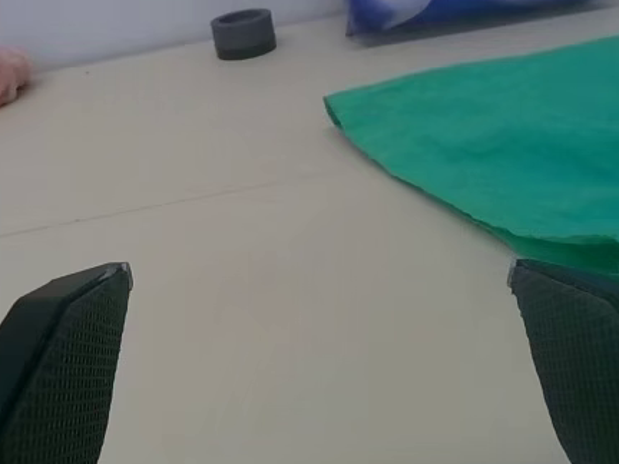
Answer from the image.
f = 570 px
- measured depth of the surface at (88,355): 79 millimetres.
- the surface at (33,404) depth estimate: 62 millimetres.
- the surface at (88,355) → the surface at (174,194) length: 256 millimetres.
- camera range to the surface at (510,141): 303 millimetres.
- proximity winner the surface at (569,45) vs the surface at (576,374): The surface at (576,374).
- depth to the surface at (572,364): 84 millimetres.
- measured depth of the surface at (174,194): 327 millimetres.
